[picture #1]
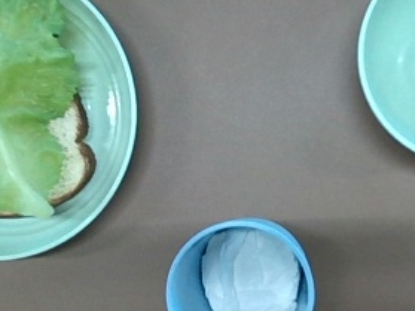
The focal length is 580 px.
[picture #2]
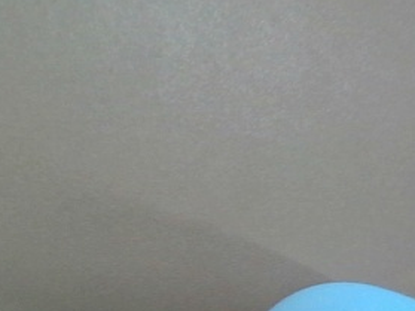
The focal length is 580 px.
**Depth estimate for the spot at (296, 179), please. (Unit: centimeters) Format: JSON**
{"estimate_cm": 20.2}

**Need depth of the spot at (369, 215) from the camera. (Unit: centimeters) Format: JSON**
{"estimate_cm": 19.9}

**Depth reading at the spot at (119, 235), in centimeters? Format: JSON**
{"estimate_cm": 20.6}

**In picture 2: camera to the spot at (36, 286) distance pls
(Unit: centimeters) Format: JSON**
{"estimate_cm": 20.8}

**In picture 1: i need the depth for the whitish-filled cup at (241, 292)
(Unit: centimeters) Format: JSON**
{"estimate_cm": 35.8}

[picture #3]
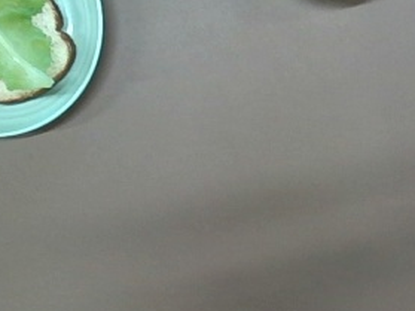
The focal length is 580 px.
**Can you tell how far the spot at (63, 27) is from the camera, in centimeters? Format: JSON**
{"estimate_cm": 53.4}

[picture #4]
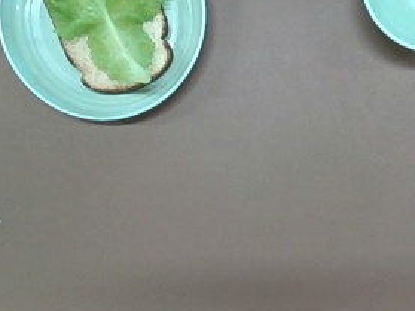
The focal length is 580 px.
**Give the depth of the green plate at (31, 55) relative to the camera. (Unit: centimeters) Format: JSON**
{"estimate_cm": 59.8}

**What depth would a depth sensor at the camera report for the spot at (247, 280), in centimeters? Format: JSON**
{"estimate_cm": 57.9}

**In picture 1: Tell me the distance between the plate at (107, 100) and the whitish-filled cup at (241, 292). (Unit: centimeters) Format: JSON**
{"estimate_cm": 16.3}

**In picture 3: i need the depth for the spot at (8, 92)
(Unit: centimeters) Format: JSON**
{"estimate_cm": 53.3}

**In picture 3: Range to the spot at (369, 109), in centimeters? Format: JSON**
{"estimate_cm": 51.4}

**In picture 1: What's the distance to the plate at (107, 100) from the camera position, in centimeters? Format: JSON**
{"estimate_cm": 41.8}

